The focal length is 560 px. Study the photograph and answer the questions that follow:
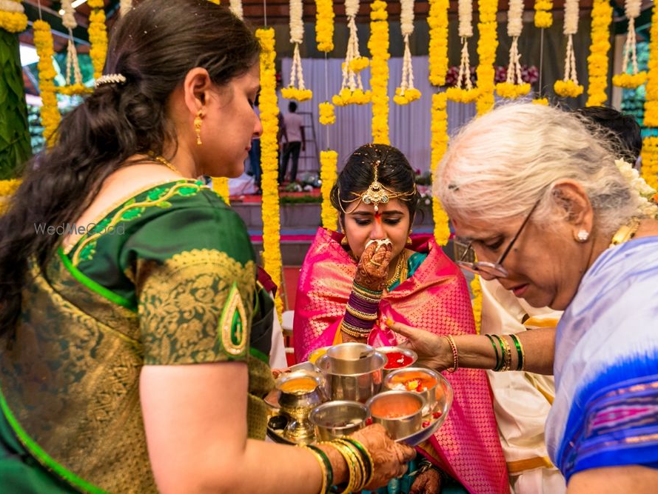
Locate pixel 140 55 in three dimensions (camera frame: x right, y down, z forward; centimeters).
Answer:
(-39, -39, 115)

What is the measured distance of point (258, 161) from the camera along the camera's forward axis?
1111cm

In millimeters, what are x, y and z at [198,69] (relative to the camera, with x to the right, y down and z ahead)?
(-261, -356, 1122)

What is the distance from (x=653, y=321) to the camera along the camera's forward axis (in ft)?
3.03

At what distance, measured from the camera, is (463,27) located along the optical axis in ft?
11.5

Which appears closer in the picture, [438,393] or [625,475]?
[625,475]

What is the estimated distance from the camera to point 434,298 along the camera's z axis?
8.17 feet

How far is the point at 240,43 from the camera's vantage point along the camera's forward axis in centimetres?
120

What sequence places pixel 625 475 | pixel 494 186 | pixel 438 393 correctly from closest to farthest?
pixel 625 475 → pixel 494 186 → pixel 438 393

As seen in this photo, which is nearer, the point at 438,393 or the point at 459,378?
the point at 438,393

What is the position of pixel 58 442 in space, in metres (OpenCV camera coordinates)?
(-0.50, 0.36, 1.04)

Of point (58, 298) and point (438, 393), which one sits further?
point (438, 393)

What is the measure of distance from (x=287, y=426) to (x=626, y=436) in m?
0.84

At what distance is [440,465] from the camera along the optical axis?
2129mm

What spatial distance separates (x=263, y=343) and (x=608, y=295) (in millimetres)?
679

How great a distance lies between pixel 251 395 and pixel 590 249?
0.77m

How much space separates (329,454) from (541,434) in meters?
1.39

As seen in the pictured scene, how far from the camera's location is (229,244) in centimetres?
96

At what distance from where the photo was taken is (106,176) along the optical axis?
3.51 feet

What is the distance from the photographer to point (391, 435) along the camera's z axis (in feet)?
4.27

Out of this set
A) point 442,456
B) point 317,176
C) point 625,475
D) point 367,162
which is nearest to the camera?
point 625,475

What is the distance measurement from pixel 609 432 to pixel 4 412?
1.14m

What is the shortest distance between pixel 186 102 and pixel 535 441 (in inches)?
72.9
